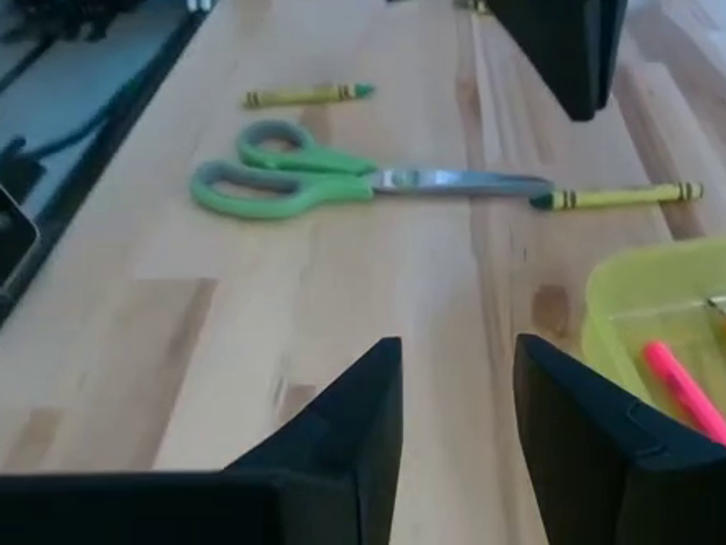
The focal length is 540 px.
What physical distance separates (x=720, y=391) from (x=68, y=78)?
2.50 m

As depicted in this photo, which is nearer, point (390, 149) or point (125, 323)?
point (125, 323)

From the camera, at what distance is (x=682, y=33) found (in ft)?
1.25

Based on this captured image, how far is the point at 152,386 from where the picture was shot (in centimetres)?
22.4

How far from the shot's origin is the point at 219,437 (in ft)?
0.67

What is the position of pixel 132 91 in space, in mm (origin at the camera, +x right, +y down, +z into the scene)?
(-161, -128, 385)

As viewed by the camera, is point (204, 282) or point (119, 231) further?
point (119, 231)

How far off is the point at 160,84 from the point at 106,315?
0.21 meters

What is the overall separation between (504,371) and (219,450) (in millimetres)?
113

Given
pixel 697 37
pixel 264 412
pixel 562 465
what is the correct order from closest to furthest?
1. pixel 562 465
2. pixel 264 412
3. pixel 697 37

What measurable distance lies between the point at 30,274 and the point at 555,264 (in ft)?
0.82

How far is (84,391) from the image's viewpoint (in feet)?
0.74

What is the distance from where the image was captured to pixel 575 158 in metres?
0.29

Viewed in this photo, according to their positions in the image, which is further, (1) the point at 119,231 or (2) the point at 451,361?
(1) the point at 119,231

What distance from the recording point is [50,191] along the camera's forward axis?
12.01 inches

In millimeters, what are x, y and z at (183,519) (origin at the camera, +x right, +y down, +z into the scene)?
(-12, 17, 37)

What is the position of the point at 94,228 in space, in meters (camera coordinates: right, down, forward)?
(-0.141, -0.024, 0.292)

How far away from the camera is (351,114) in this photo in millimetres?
343

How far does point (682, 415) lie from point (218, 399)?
176 mm

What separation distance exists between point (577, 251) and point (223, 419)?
17.4 centimetres

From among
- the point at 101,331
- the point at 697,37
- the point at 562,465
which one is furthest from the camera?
the point at 697,37

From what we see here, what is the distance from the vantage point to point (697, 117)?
0.31 m

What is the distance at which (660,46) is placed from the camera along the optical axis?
370 millimetres
